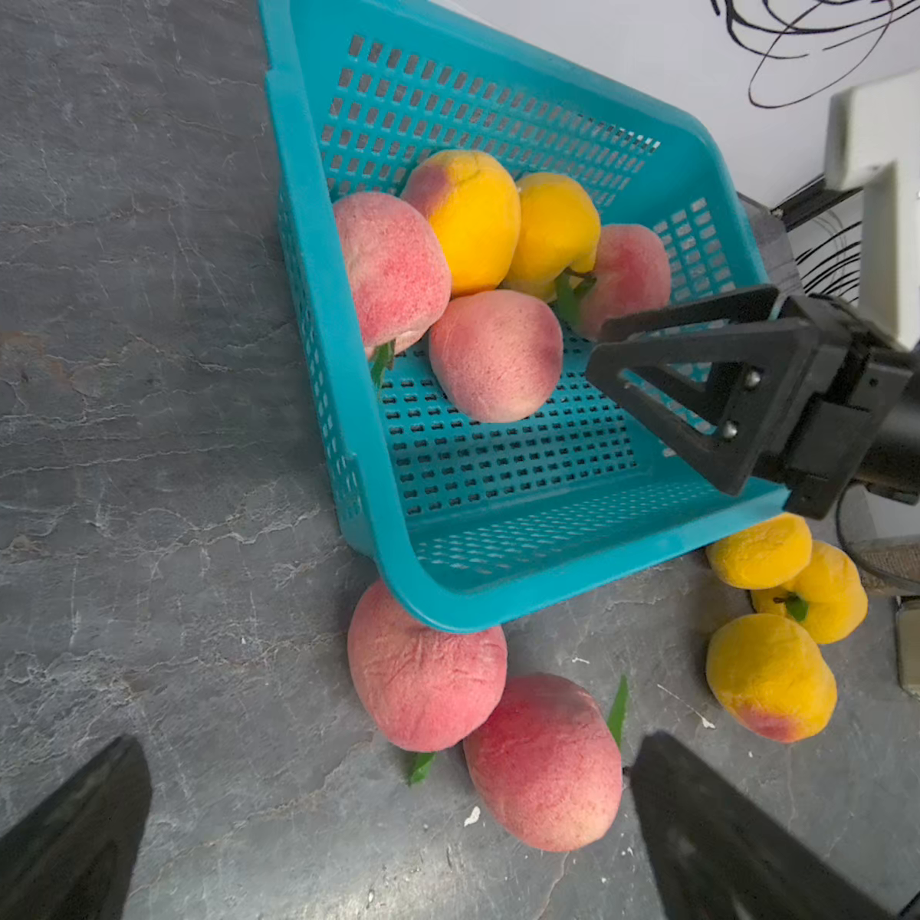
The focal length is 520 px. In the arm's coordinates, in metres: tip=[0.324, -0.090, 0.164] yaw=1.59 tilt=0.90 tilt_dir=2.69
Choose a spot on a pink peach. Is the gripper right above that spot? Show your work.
Pink peach: pixel (498, 333)
Going straight down, the gripper lands at: (211, 690)
Error right in the image ≈ 0.116 m
Error up in the image ≈ 0.161 m
Image right, in the arm's axes = (cos(yaw), sin(yaw)) = (cos(1.59), sin(1.59)) = (-0.019, 1.000)
Image up, in the arm's axes = (-sin(yaw), cos(yaw)) = (-1.000, -0.019)
Move = error right × image right + error up × image up = 0.116 × (-0.019, 1.000) + 0.161 × (-1.000, -0.019) = (-0.163, 0.113) m
Target = tip + move = (0.324, -0.090) + (-0.163, 0.113) = (0.161, 0.023) m
Length of the move = √((-0.163)² + 0.113²) = 0.198 m
Lined up (within 0.02 m)? 0.198 ≥ 0.02, so no
